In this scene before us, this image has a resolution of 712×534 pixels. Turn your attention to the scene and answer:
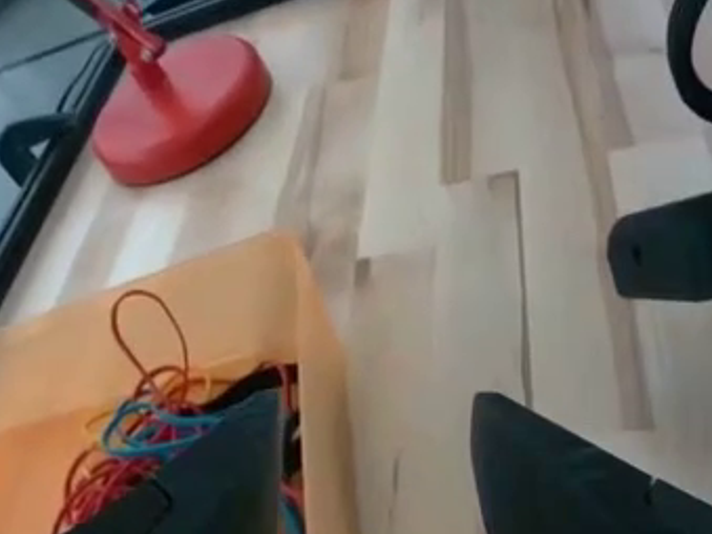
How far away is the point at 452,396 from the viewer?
0.29 m

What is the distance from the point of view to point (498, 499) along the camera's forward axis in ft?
0.30

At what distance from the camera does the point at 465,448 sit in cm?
27.0

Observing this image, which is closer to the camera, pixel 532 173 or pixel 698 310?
pixel 698 310

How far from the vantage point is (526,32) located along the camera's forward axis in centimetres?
43.9

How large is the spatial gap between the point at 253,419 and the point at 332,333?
22.2 centimetres

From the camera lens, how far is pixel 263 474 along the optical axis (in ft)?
0.27

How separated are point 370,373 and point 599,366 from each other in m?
0.10

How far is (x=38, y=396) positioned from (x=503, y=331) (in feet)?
0.82

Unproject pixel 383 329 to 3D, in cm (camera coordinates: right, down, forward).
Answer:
(1.2, 3.0, 32.5)

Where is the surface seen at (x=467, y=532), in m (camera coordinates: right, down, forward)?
(0.041, 0.098, 0.248)

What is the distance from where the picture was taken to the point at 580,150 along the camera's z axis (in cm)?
35.5

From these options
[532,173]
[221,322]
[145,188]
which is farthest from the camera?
[145,188]

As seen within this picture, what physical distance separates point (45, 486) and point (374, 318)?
19.1 cm

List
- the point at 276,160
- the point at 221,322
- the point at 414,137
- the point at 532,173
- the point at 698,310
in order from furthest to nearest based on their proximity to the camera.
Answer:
the point at 276,160
the point at 414,137
the point at 532,173
the point at 221,322
the point at 698,310

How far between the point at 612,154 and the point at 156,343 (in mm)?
245

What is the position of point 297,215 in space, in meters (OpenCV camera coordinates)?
(-0.036, -0.030, 0.405)

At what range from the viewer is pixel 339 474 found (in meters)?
0.26

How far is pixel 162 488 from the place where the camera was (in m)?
0.07

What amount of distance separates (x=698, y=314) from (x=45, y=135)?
0.51m

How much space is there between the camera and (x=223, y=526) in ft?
0.21

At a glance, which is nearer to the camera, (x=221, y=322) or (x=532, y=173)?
(x=221, y=322)

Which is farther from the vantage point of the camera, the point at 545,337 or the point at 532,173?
the point at 532,173
